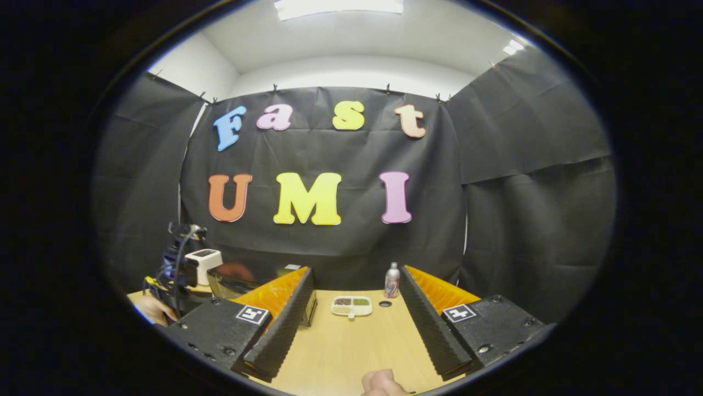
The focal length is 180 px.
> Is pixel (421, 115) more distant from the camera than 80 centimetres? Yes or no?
yes
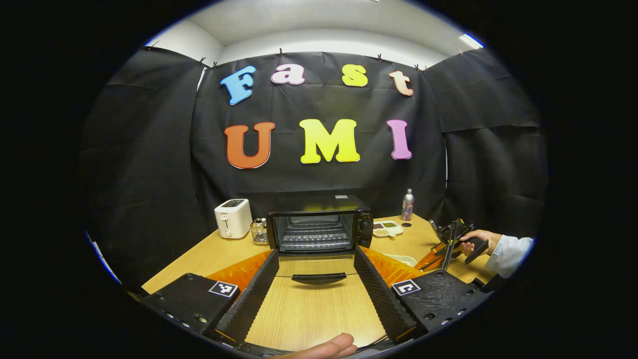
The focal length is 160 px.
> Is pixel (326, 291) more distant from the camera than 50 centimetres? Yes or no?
no
